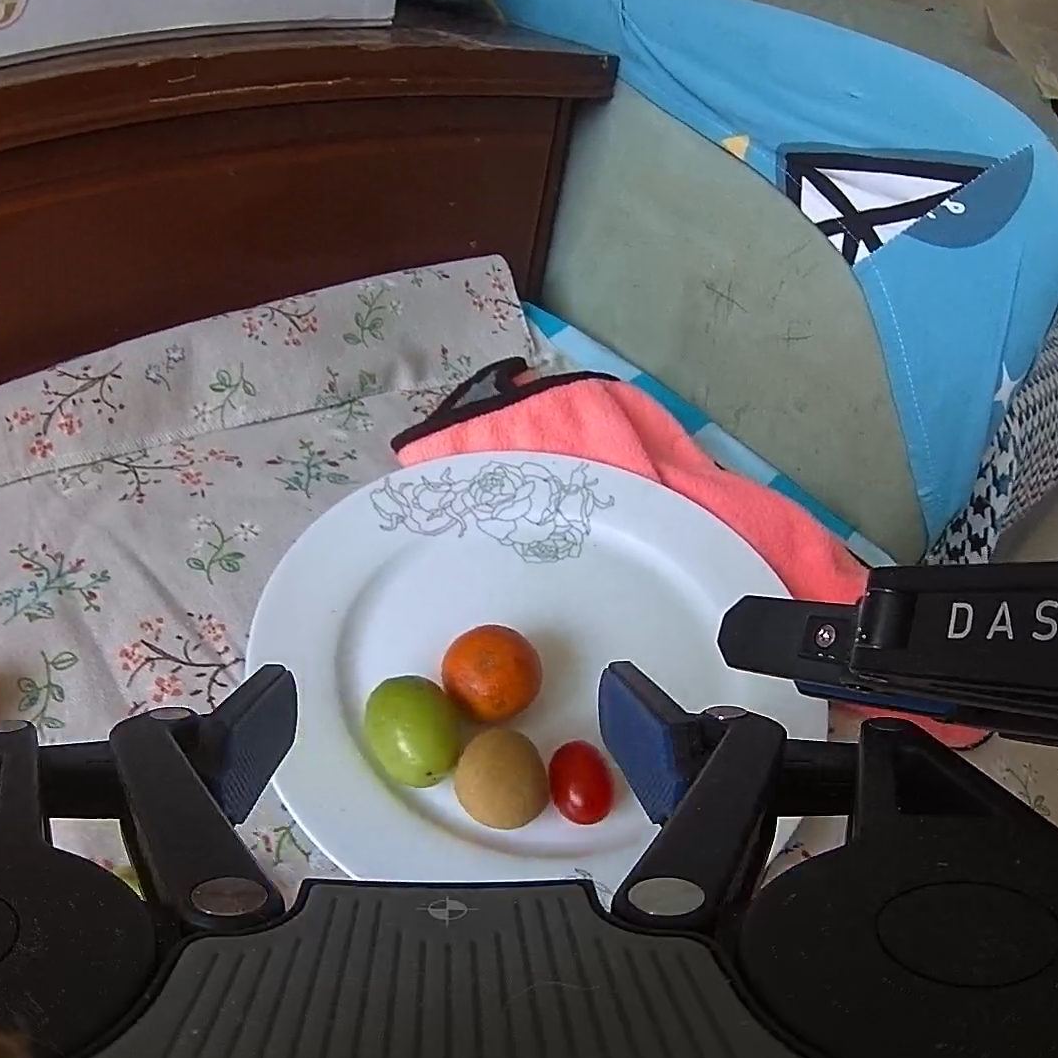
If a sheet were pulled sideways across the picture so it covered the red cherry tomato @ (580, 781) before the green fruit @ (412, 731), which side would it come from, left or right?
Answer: Right.
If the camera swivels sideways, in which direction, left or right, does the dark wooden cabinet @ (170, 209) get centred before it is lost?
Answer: Left.
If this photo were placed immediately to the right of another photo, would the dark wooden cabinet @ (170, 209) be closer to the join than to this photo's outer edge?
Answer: Yes.
